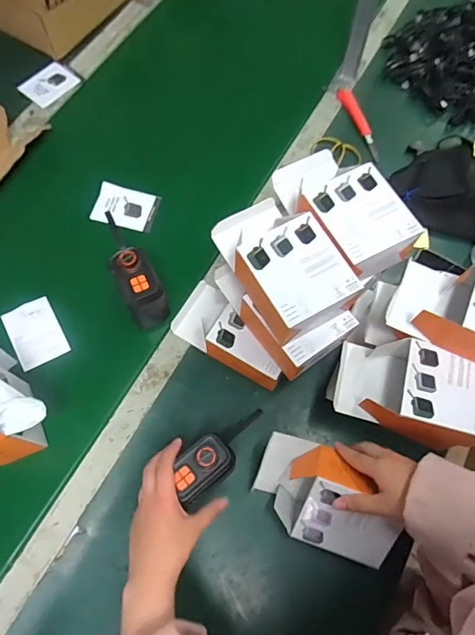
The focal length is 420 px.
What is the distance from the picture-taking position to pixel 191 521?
435mm

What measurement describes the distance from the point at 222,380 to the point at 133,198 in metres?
0.347

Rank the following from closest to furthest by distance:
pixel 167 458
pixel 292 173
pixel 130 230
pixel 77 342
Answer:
1. pixel 167 458
2. pixel 292 173
3. pixel 77 342
4. pixel 130 230

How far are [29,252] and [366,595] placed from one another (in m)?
0.679

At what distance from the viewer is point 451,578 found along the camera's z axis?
38.2 centimetres

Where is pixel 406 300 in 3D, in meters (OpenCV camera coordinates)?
(0.207, -0.019, 0.511)

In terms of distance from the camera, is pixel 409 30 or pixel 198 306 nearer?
pixel 198 306

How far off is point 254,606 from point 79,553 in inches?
8.83

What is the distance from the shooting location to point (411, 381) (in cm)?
47.7

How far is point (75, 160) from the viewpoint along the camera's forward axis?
75.7cm

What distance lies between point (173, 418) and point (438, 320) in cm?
35.9

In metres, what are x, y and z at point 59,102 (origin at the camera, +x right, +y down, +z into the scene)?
(-0.315, -0.376, 0.797)

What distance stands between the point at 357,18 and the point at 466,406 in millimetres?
657

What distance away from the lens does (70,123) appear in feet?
2.593

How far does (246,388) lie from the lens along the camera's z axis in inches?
23.30

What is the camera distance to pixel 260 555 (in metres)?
0.505

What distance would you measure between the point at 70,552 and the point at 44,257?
423 millimetres

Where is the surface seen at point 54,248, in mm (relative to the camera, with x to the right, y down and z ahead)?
(-282, -103, 675)

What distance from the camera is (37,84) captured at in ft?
2.624

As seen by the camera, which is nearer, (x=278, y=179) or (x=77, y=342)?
(x=278, y=179)

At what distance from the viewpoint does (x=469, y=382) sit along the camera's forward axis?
1.559 ft

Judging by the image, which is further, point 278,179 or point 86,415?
point 86,415

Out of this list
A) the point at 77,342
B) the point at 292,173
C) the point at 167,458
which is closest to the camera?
the point at 167,458
